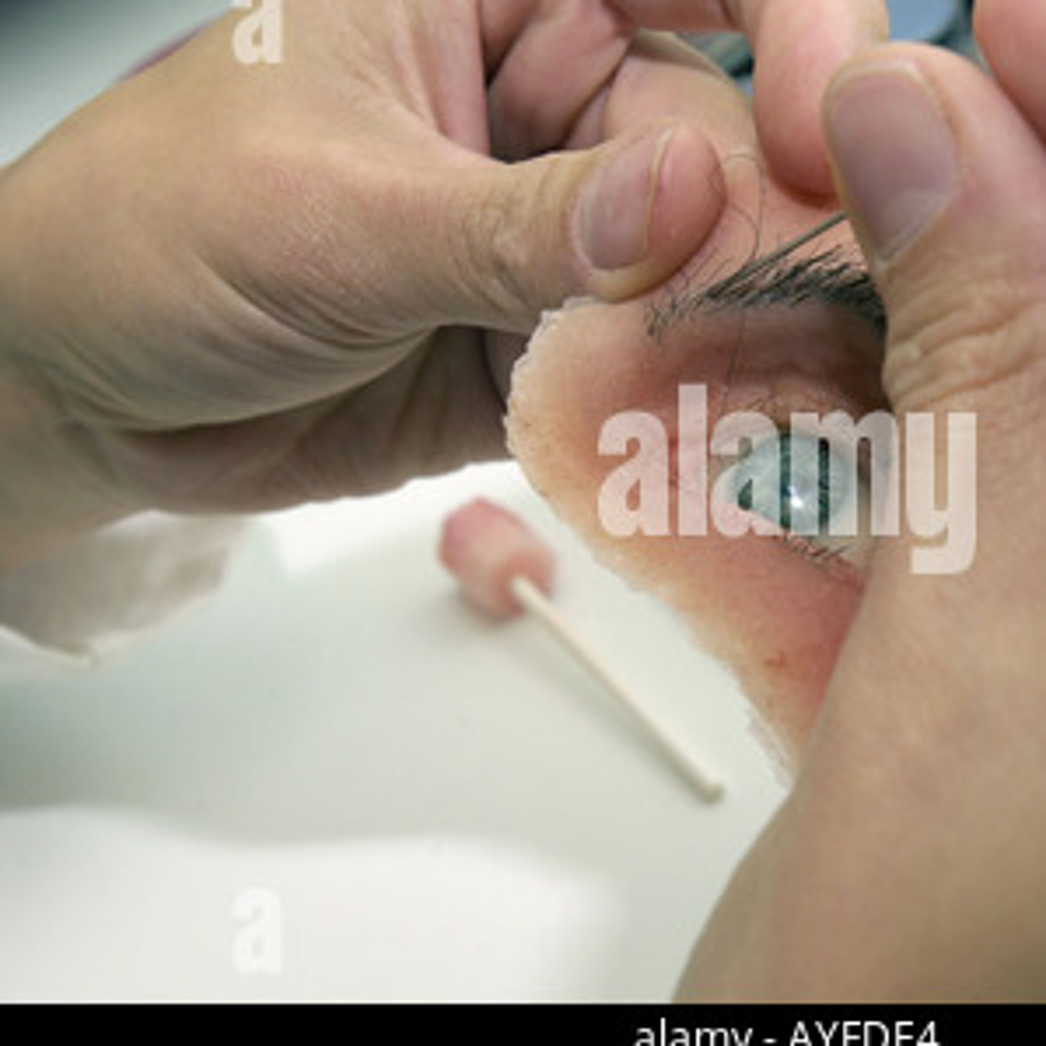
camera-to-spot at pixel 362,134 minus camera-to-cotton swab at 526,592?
-62 millimetres
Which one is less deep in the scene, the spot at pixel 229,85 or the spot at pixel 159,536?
the spot at pixel 229,85
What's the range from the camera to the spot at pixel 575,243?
248 millimetres
